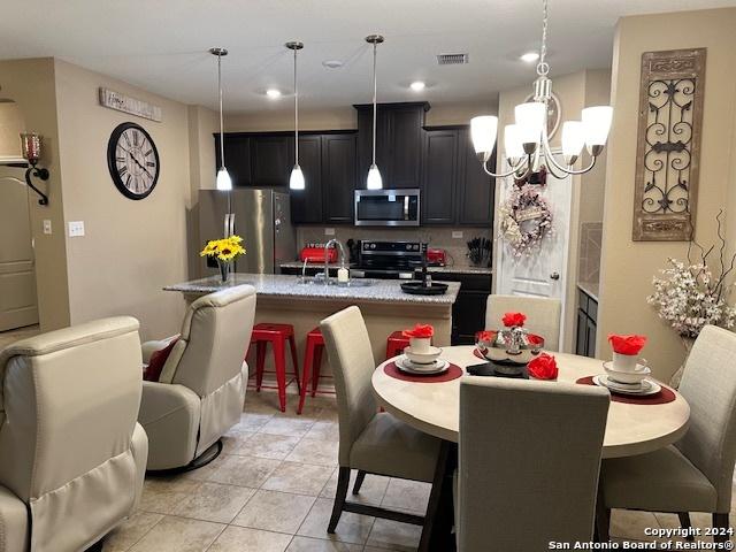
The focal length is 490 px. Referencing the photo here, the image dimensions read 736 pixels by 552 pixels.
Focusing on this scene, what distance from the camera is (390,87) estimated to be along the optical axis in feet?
15.4

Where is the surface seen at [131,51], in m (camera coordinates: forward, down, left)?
(3.72, -1.71, 1.79)

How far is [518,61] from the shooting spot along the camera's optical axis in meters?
3.87

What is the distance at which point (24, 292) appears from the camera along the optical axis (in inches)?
235

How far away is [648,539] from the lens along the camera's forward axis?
7.05 ft

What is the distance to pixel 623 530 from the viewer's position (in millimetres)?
2211

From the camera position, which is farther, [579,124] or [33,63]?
[33,63]

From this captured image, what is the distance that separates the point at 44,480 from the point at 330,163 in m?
4.44

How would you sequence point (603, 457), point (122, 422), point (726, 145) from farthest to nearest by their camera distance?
1. point (726, 145)
2. point (122, 422)
3. point (603, 457)

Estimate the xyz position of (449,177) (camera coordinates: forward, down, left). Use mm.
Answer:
(5273, -1059, -873)

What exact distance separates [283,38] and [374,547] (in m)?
3.18

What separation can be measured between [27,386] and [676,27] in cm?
375

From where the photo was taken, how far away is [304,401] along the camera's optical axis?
3.56 meters

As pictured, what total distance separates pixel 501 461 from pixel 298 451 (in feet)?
6.20

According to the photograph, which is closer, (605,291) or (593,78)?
(605,291)

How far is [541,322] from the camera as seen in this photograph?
282 cm

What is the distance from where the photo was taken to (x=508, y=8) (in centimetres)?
289

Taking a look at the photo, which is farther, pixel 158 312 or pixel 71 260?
pixel 158 312

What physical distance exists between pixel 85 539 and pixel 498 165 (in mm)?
4419

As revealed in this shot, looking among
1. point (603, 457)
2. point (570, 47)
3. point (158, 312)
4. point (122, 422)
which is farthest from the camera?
point (158, 312)

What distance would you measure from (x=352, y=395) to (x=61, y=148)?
3379mm

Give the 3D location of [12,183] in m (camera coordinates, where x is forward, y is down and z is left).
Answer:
(5.75, -1.09, 4.18)

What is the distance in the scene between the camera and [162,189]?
5191 millimetres
